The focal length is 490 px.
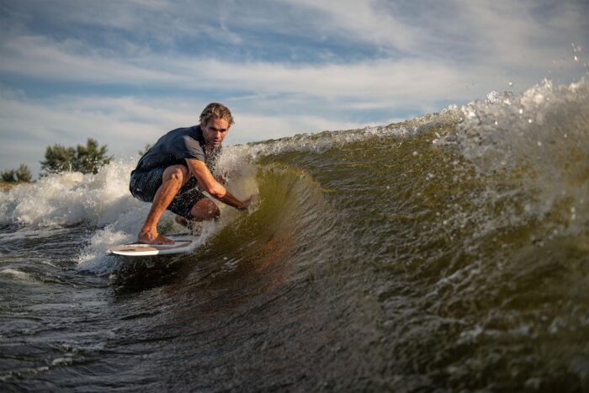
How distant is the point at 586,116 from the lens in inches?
117

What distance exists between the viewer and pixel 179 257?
563cm

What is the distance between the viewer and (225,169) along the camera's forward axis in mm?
6578

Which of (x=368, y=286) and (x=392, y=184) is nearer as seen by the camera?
(x=368, y=286)

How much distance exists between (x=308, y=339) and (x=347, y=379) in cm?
50

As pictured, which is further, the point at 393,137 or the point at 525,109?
the point at 393,137

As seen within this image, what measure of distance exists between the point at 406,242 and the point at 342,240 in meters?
0.65

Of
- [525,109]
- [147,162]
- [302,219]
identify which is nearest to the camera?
[525,109]

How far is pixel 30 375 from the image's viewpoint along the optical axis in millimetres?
2646

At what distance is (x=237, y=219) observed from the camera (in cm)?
623

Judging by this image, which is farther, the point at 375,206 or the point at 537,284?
the point at 375,206

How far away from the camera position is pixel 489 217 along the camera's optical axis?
114 inches

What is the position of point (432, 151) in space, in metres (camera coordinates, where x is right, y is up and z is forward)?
(1.26, 0.41, 4.43)

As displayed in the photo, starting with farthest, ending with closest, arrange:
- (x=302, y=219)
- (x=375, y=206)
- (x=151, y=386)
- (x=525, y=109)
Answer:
(x=302, y=219)
(x=375, y=206)
(x=525, y=109)
(x=151, y=386)

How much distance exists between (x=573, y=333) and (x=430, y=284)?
2.53 feet

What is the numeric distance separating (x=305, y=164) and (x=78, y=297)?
9.41 feet

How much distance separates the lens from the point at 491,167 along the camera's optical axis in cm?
336

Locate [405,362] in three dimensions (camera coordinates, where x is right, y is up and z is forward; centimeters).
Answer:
(47, -70, 207)

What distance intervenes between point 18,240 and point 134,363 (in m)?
6.47

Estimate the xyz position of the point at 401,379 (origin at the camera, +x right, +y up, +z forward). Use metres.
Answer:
(0.44, -0.74, 1.98)

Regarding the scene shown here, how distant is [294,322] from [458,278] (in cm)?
96

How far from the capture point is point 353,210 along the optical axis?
4008mm

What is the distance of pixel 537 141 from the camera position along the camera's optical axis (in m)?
3.04
